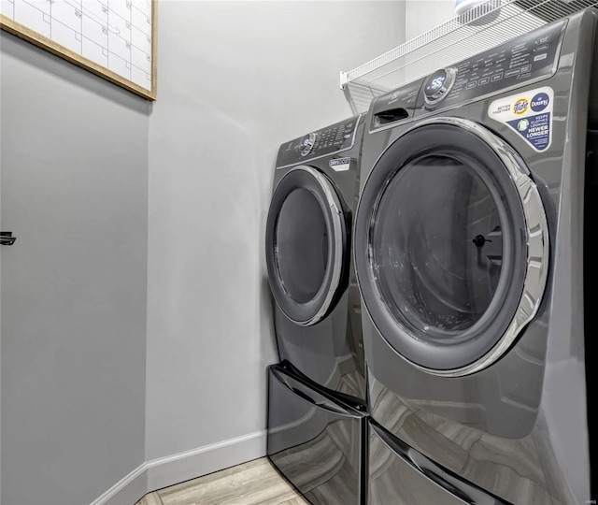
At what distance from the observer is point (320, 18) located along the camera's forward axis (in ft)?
6.30

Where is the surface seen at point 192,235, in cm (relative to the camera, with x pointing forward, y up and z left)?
(156, 7, 41)

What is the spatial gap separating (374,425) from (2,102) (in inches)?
50.6

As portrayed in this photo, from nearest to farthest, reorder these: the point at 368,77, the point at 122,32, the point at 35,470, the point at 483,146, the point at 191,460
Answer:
1. the point at 483,146
2. the point at 35,470
3. the point at 122,32
4. the point at 191,460
5. the point at 368,77

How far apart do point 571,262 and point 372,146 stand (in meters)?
0.60

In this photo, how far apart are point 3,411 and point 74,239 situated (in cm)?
46

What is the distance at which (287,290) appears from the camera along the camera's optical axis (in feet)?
5.11

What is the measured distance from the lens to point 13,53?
3.27 ft

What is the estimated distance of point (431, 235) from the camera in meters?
1.02

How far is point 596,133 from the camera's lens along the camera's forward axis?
748mm

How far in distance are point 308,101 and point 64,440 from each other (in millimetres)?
1602

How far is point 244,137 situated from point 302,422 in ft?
3.76

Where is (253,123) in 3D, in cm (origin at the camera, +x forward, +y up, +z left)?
(172, 54, 19)

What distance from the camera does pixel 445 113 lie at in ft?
3.13

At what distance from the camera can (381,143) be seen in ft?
3.69

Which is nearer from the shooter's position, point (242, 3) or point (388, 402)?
point (388, 402)

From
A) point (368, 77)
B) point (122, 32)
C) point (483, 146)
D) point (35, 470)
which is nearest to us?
point (483, 146)

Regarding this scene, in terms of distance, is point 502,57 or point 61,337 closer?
point 502,57

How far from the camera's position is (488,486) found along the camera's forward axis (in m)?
0.88

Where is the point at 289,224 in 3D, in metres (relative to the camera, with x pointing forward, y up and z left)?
(1.58, 0.11, 0.04)

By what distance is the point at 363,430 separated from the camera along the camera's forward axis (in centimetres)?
122

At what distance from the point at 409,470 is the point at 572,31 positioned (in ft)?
3.41

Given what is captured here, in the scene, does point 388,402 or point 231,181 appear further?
point 231,181
